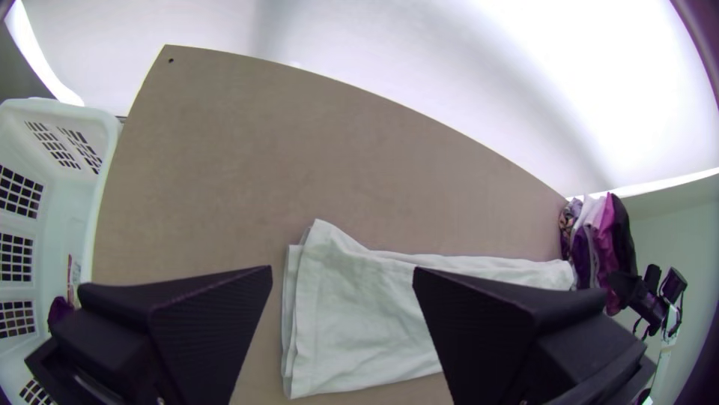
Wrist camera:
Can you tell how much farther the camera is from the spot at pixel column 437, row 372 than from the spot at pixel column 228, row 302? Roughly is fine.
23 centimeters.
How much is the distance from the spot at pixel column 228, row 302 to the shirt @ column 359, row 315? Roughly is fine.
22 centimeters.
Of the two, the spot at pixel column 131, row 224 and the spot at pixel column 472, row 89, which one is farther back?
The spot at pixel column 472, row 89.
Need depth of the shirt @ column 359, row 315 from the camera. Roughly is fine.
26 centimeters.
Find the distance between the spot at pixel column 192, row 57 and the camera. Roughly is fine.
24 centimeters.
